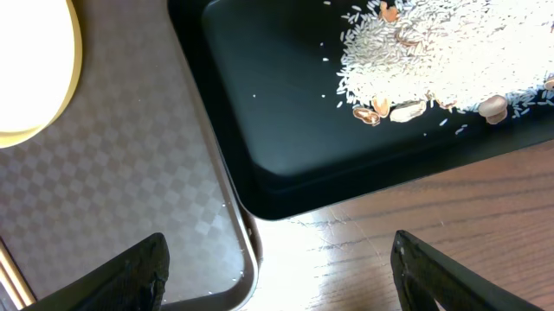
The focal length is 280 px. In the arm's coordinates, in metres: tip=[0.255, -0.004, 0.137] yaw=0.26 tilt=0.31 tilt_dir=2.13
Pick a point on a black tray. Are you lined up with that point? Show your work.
Black tray: at (310, 159)
Where the gripper would land: (290, 171)
Offset right in the image ≈ 0.016 m
Offset up in the image ≈ 0.011 m
Image right, in the arm's axes = (cos(yaw), sin(yaw)) = (cos(0.26), sin(0.26)) = (0.966, 0.257)
Image up, in the arm's axes = (-sin(yaw), cos(yaw)) = (-0.257, 0.966)
Move = offset right · image right + offset up · image up = 0.016 · (0.966, 0.257) + 0.011 · (-0.257, 0.966) = (0.013, 0.015) m
Goal = tip + move = (0.255, -0.004) + (0.013, 0.015) = (0.268, 0.011) m
Distance to move = √(0.013² + 0.015²) = 0.01985 m
Lined up (within 0.02 m)? 0.01985 < 0.02, so yes
